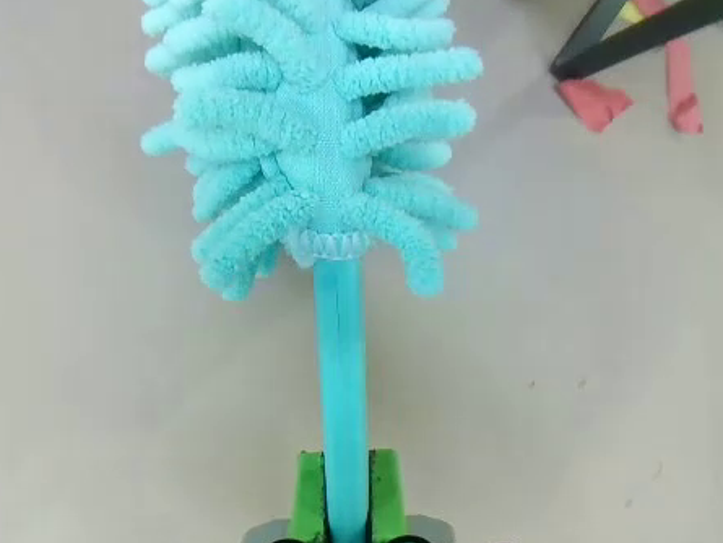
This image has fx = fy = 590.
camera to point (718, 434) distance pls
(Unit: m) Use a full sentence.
Point (718, 434) lies at roughly 0.282 meters from the camera.
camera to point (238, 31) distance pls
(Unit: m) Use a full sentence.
Point (238, 31) lies at roughly 0.097 meters from the camera.
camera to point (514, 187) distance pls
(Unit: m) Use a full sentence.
Point (514, 187) lies at roughly 0.249 meters from the camera.
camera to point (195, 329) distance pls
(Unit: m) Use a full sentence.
Point (195, 329) lies at roughly 0.236 meters from the camera.
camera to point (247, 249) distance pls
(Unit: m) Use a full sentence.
Point (247, 249) lies at roughly 0.105 meters from the camera.
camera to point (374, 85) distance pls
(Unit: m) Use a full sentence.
Point (374, 85) lies at roughly 0.101 meters from the camera.
